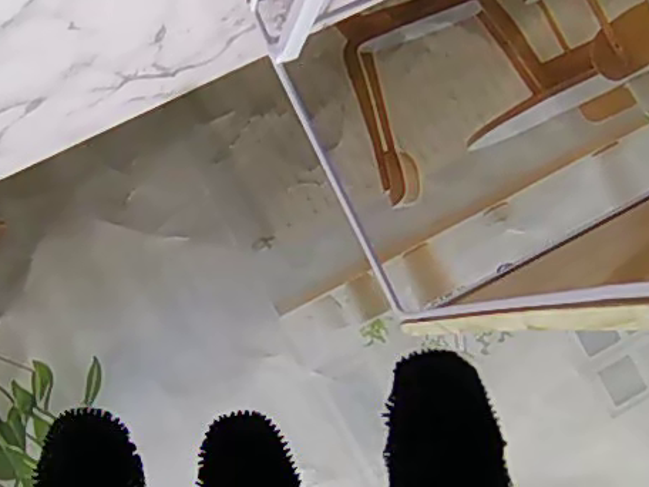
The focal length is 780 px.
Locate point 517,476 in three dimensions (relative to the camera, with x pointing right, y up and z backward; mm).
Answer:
(169, -205, -674)

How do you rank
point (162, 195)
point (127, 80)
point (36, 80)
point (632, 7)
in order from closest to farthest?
point (36, 80), point (127, 80), point (162, 195), point (632, 7)

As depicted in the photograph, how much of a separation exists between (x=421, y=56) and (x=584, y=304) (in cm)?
54.7

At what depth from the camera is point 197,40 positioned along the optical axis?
0.418m

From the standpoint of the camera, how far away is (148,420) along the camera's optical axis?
633mm

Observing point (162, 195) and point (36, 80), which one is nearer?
point (36, 80)

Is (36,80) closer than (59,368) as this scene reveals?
Yes

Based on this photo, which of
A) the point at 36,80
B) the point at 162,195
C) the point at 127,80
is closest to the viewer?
the point at 36,80

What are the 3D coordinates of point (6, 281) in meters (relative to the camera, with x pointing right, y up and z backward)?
(-0.268, -0.032, -0.643)

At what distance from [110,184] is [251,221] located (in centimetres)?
12.5

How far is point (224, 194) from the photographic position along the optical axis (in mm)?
686

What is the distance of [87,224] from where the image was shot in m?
0.662

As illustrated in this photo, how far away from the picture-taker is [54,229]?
65.7cm

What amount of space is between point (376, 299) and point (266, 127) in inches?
7.12

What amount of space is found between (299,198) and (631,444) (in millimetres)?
370

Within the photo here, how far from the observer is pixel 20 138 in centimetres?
42.2

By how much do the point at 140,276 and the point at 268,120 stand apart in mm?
180

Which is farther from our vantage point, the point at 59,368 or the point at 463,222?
the point at 463,222

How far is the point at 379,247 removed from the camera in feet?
2.289

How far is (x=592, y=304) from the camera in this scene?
22.4 cm

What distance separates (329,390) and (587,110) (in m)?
0.362

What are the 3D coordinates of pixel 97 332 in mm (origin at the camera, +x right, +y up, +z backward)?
(-192, -76, -643)

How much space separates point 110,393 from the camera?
2.077 feet
